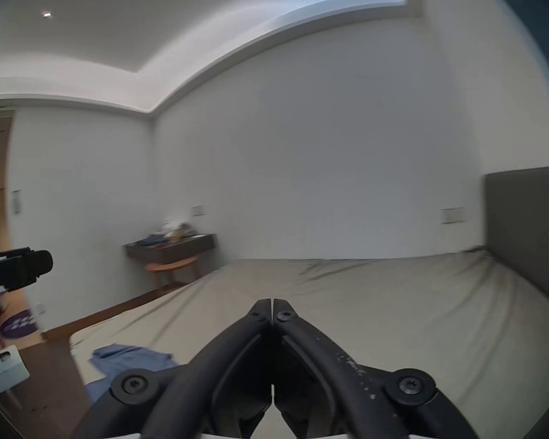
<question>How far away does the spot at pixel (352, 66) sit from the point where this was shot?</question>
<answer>1.10 m</answer>
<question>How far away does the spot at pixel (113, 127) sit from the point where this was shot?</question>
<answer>1.72 m</answer>
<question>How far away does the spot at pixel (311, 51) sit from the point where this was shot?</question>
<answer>1.20 m</answer>
